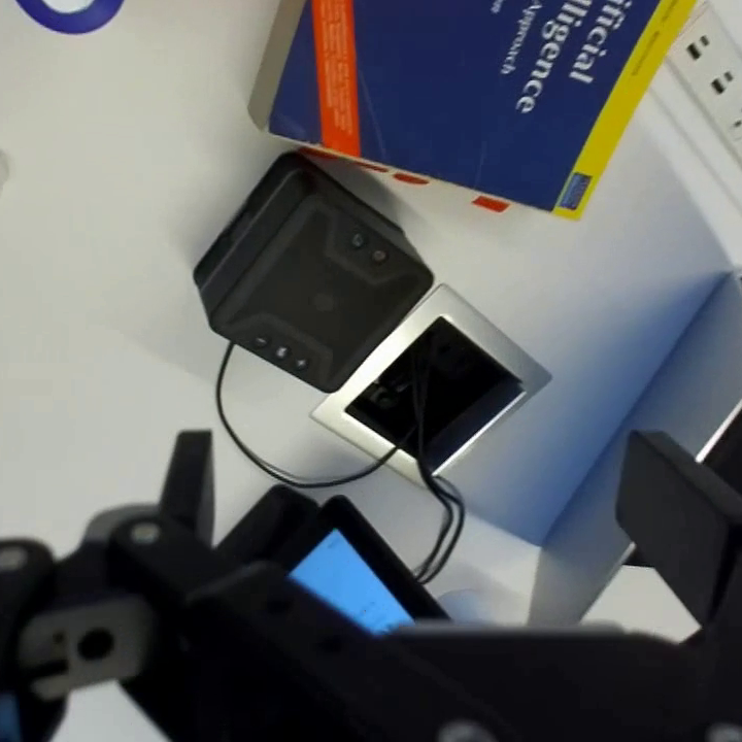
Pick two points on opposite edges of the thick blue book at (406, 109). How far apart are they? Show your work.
Physical size ≈ 25.6 cm
Edge pixels: (250, 109), (634, 109)
Size in pixels = 634 − 250 = 384 px
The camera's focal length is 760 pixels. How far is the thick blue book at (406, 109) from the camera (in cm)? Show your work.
Depth = focal length × physical size ÷ size in pixels = 760 × 25.6 ÷ 384 = 50.7 cm
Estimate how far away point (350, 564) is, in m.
0.62
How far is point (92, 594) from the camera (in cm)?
11.1
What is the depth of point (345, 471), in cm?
70.3
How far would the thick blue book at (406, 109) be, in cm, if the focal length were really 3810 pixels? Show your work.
Depth = focal length × physical size ÷ size in pixels = 3810 × 25.6 ÷ 384 = 254.0 cm
